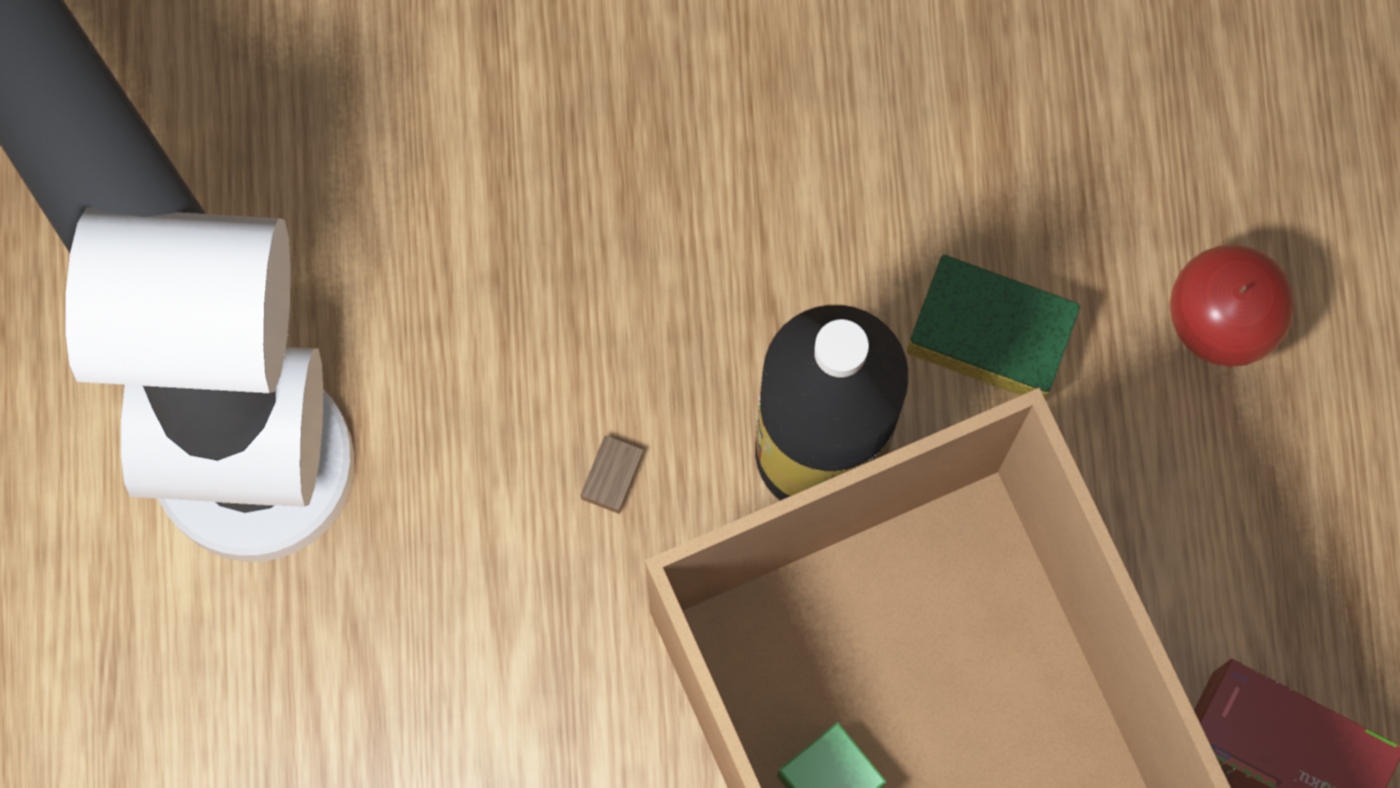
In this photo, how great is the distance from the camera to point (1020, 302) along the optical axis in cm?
203.2

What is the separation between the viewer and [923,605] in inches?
79.76

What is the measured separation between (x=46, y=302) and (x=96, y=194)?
365mm

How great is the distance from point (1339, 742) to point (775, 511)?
0.409m

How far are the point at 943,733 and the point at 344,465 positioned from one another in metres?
0.434

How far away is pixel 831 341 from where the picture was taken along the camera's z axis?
1.748 meters

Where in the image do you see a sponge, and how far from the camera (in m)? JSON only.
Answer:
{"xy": [992, 328], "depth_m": 2.029}

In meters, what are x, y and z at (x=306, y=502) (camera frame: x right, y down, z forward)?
(-0.247, 0.068, 1.905)

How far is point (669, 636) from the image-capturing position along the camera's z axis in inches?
75.06

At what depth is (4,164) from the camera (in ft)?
6.866

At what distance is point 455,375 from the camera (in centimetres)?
206.2

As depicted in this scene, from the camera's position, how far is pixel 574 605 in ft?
6.655

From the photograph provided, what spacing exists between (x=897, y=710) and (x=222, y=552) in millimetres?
458

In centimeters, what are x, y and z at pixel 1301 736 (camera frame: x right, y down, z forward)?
(38.3, 21.8, 193.6)

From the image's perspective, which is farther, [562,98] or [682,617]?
[562,98]

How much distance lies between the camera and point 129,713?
2.012m

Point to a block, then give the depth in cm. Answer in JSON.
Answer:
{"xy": [611, 474], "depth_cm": 203.1}

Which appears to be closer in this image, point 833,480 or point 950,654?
point 833,480
